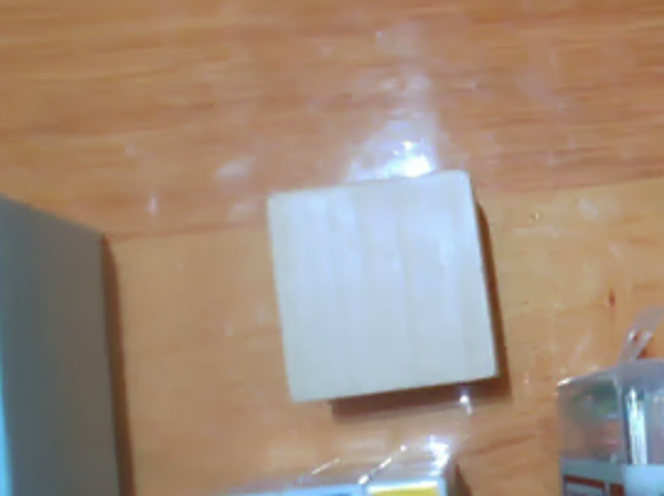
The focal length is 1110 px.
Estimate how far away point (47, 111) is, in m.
0.31
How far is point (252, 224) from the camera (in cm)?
31.0
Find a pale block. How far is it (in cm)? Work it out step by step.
Pixel: (377, 259)
Edge pixels: (279, 299), (484, 273)
Span in the image = sqrt((484 - 279)^2 + (299 - 273)^2) = 207 px
Physical span ≈ 4.8 cm
Depth = focal length * physical span / span in the image = 1110 * 4.8 / 207 = 25.7 cm
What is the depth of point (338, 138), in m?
0.31
